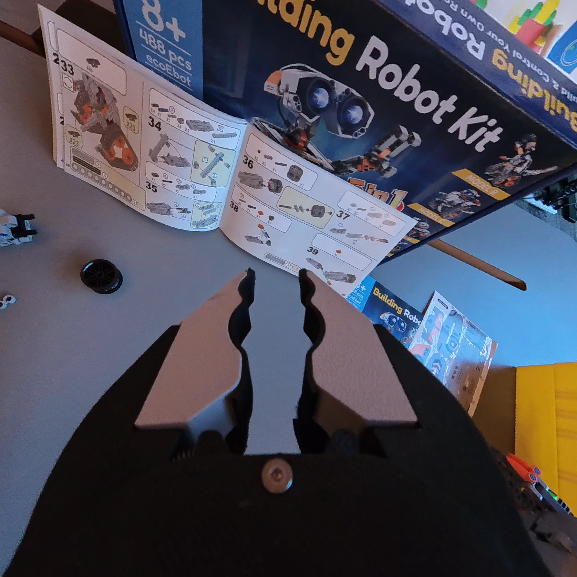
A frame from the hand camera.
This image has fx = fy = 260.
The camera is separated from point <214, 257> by 30.5 centimetres.
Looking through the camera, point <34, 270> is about 24.4 centimetres away.
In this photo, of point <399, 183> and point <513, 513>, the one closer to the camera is point <513, 513>.
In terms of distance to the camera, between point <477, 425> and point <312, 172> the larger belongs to point <477, 425>.
